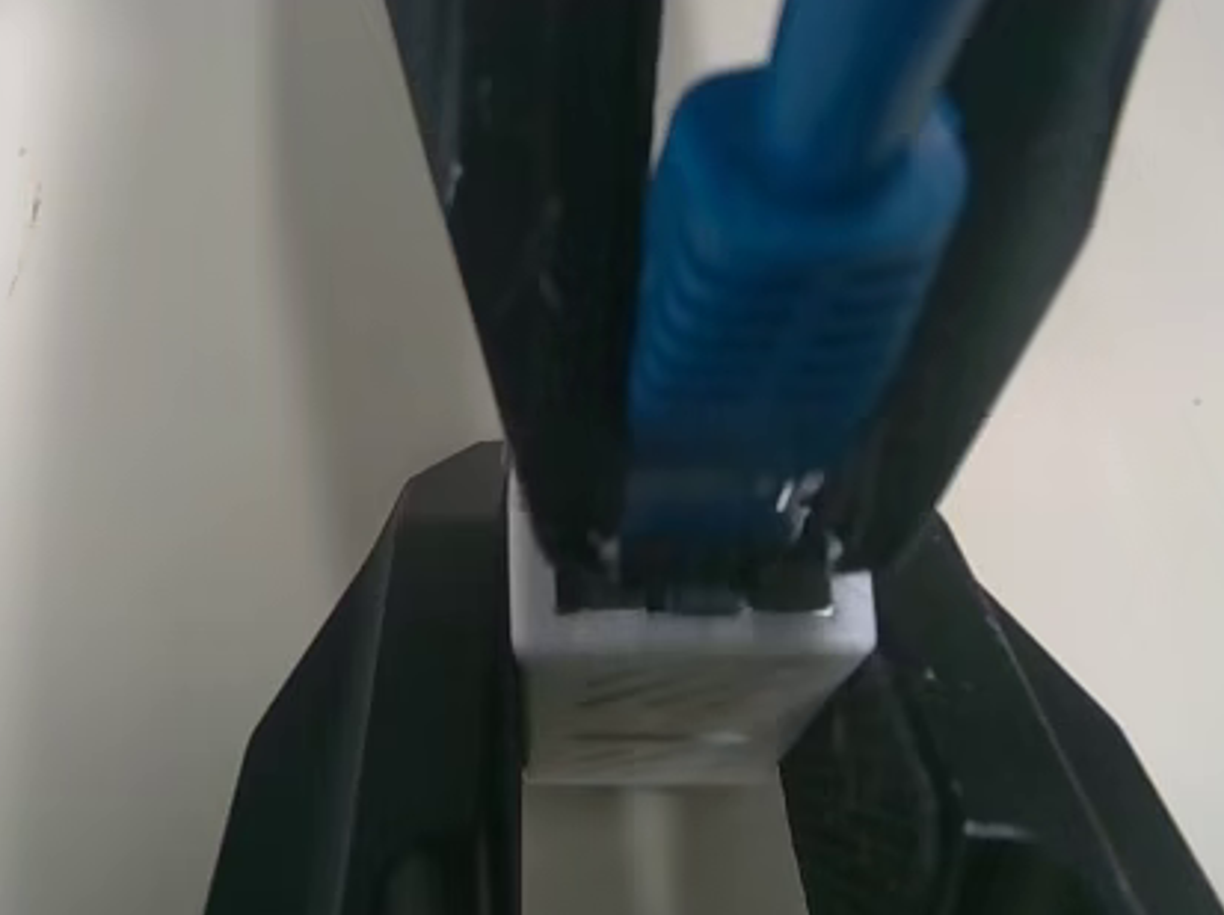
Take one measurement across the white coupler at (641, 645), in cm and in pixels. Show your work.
Physical size ≈ 2.0 cm
Opposite edges: (509, 641), (868, 652)
Apparent size = √((868 − 509)² + (652 − 641)²) = 359 px
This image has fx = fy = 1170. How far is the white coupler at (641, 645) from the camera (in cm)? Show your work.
Depth = focal length × physical size / apparent size = 1170 × 2.0 / 359 = 6.5 cm
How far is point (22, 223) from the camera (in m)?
0.114
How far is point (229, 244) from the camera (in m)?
0.113
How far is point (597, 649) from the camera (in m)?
0.066
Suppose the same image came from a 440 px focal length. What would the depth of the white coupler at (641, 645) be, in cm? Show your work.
Depth = focal length × physical size / apparent size = 440 × 2.0 / 359 = 2.5 cm
